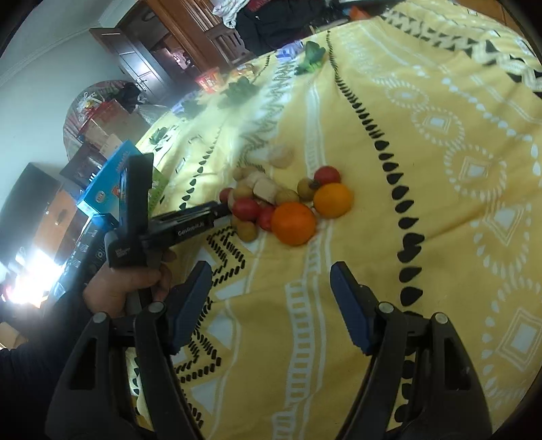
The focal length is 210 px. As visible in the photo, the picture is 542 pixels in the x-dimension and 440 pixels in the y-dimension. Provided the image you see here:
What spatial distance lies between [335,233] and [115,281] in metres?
0.216

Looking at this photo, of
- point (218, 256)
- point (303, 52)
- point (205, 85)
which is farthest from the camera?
point (205, 85)

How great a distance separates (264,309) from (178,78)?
128.56 inches

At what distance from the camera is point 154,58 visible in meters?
1.999

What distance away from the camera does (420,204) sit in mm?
137

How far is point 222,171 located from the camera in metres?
0.359

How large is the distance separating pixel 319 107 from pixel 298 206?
23.4cm

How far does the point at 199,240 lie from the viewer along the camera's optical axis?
0.269 m

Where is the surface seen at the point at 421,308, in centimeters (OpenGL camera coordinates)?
(10.5, -6.4, -10.2)

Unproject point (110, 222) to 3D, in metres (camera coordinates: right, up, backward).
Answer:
(-0.265, -0.012, -0.278)

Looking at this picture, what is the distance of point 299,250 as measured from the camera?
0.197m

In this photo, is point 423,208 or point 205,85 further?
point 205,85

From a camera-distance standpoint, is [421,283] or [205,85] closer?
[421,283]

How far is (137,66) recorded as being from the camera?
1.665m

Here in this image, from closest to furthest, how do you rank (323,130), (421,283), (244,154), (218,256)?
(421,283) < (218,256) < (323,130) < (244,154)

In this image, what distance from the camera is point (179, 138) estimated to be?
0.615 meters

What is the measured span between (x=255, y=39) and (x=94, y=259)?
1.528 meters

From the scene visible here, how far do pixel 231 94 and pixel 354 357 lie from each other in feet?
2.114

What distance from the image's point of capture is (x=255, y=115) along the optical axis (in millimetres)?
444

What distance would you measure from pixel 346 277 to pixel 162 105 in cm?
242.1

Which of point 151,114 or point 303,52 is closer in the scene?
point 303,52

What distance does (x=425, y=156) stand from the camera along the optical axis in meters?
0.161

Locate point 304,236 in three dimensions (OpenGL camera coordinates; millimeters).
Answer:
(35, -20, -191)
